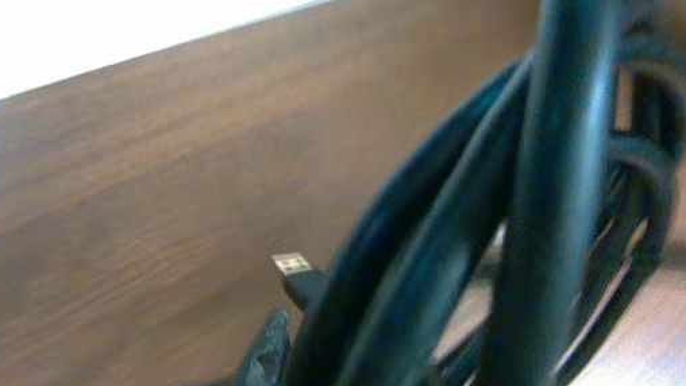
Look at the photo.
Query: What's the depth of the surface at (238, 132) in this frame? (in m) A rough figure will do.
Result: It's roughly 0.43 metres from the lens.
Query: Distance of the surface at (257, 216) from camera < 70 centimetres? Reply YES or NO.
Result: YES
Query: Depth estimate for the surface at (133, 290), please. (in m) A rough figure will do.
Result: 0.33 metres from the camera.
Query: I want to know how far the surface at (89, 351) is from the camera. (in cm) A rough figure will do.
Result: 30 centimetres from the camera.
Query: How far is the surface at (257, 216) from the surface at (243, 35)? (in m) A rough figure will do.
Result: Just about 0.24 metres.
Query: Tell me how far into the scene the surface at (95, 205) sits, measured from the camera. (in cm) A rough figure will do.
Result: Maybe 36 centimetres.
